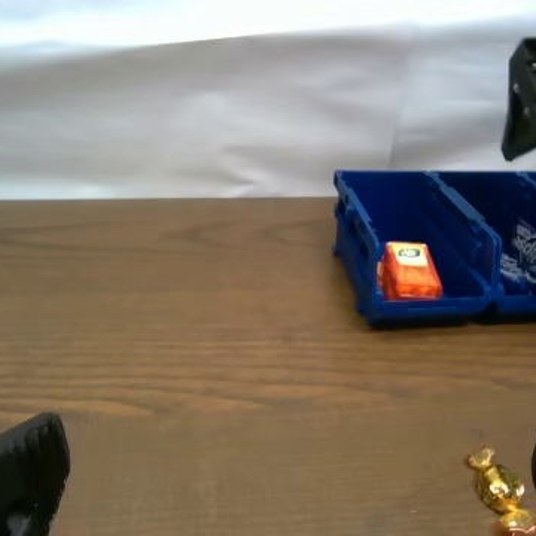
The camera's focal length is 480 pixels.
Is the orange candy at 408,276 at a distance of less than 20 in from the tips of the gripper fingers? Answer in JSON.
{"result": true}
